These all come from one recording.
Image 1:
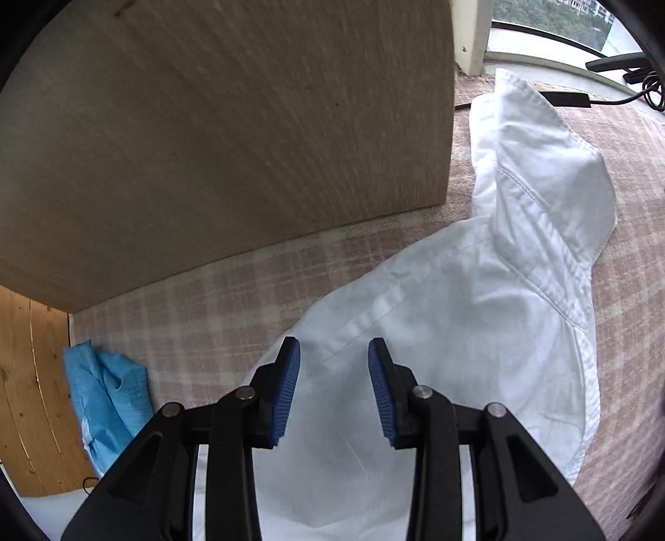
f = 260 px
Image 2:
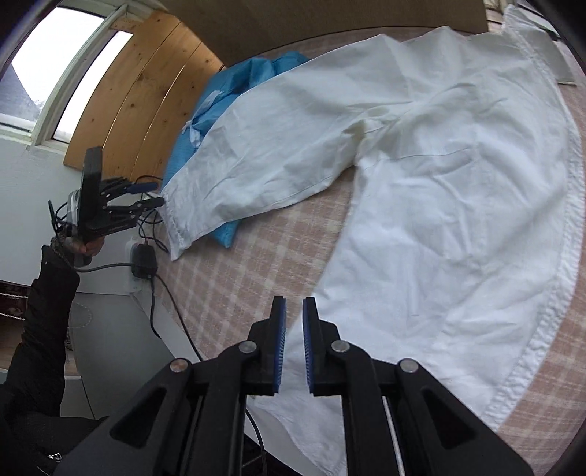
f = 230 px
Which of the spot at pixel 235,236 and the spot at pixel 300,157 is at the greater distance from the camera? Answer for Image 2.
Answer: My answer is the spot at pixel 235,236.
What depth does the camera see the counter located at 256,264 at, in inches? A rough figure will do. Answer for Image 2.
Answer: Somewhere near 10 in.
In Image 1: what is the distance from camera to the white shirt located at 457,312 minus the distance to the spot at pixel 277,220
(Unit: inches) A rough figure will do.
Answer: Depth difference is -1 in.
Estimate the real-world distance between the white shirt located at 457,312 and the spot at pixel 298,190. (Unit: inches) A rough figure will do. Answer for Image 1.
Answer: Straight line: 4 in.
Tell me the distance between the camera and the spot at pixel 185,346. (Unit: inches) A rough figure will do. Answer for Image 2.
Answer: About 12 in from the camera.
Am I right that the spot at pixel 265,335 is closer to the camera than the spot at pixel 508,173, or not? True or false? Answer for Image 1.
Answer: False.
